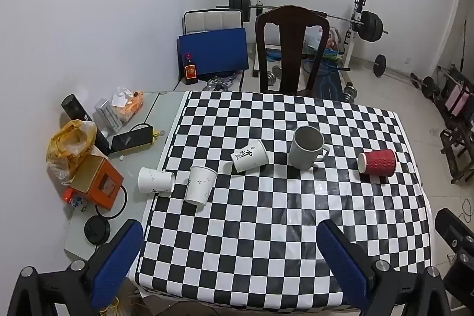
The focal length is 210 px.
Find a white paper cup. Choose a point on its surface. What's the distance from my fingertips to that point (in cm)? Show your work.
Where the fingertips would meet: pixel (228, 214), depth ~ 13.1 cm
White paper cup: pixel (203, 177), depth ~ 50.9 cm
Forward = object depth - fingertip depth = 50.9 - 13.1 = 37.8 cm
Right of the fingertips ~ -6.1 cm
Down from the fingertips ~ 1.1 cm
Straight-line distance = sqrt(forward**2 + right**2 + down**2) = sqrt(37.8**2 + (-6.1)**2 + 1.1**2) = 38.3 cm
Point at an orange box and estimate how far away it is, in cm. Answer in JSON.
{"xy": [96, 180], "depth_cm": 47.2}
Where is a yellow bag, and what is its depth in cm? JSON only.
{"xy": [71, 143], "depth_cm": 45.4}
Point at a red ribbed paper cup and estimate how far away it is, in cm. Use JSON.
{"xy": [374, 162], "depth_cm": 49.4}
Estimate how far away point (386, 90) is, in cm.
183.3
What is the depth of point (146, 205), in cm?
54.4
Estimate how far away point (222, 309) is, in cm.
89.6
